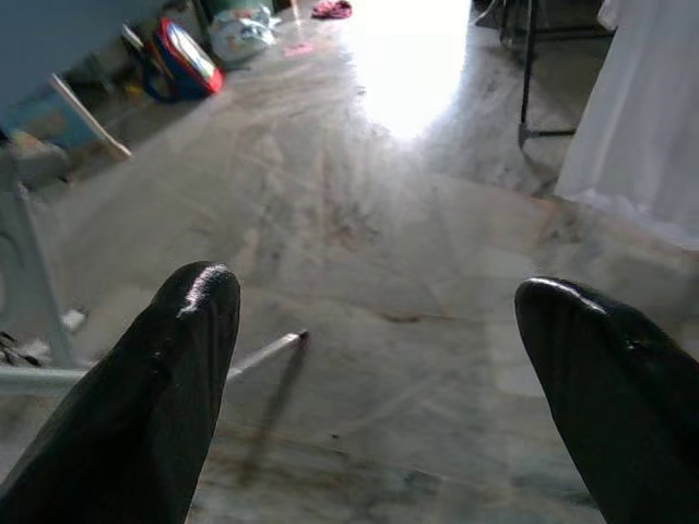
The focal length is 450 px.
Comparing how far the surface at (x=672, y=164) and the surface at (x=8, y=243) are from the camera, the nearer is the surface at (x=8, y=243).
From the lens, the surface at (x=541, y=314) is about ninety-three millimetres away.
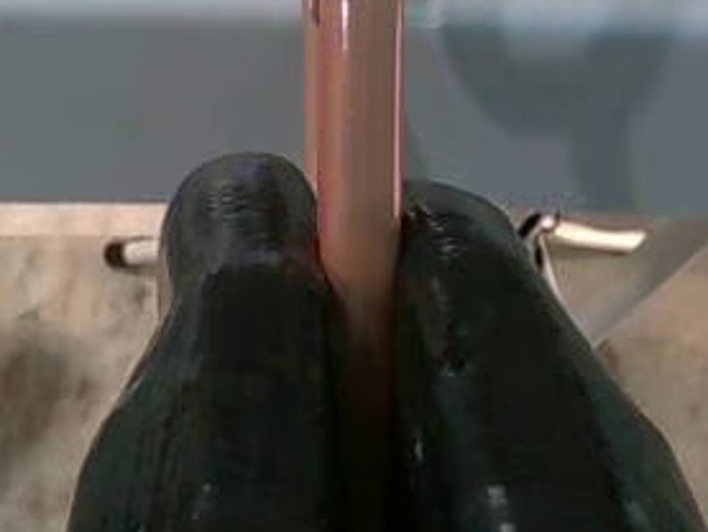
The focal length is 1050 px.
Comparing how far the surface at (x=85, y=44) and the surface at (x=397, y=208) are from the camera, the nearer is the surface at (x=397, y=208).
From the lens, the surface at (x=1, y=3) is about one hundred fifty-six millimetres away.
